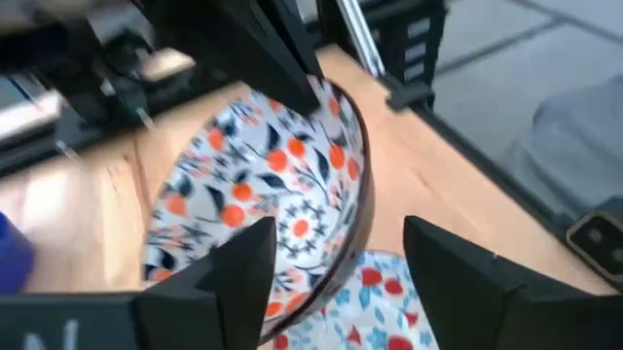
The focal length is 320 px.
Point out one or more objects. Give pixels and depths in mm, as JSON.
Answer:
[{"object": "held bowl", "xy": [264, 198], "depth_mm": 179}]

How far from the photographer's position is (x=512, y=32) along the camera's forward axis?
6.968 ft

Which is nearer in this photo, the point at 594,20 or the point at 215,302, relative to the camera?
the point at 215,302

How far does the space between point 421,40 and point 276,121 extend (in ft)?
1.682

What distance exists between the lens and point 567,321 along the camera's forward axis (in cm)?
4.5

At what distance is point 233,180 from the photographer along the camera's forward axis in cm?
18.5

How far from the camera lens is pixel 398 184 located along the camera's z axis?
332 mm

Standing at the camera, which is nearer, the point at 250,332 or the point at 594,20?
the point at 250,332

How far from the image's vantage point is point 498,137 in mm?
1551

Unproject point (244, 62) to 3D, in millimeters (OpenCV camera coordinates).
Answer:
(-30, -50, 135)

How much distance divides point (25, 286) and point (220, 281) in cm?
38.4

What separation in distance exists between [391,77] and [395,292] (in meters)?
0.319

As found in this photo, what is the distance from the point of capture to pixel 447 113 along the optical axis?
171.6 cm

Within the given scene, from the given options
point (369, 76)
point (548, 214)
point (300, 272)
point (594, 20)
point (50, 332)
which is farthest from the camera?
point (594, 20)

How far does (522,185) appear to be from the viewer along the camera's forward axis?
305 millimetres

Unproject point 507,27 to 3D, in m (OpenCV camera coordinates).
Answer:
(1.349, -1.053, 2.173)

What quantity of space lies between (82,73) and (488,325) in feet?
1.587

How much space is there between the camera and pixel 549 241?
0.889 feet
